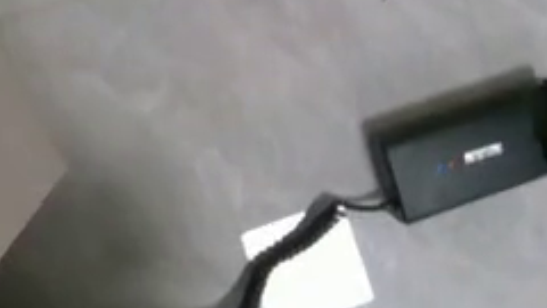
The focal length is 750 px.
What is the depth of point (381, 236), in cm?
83.3
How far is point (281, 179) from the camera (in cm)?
83.3
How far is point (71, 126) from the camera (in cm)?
77.9
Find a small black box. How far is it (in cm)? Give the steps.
Position in the image: (454, 144)
Opposite edges: (445, 94), (481, 197)
Apparent size = sqrt((481 - 445)^2 + (197 - 94)^2) = 109 px
Physical size: about 12.0 cm
Distance = focal length * physical size / apparent size = 750 * 12.0 / 109 = 82.6 cm
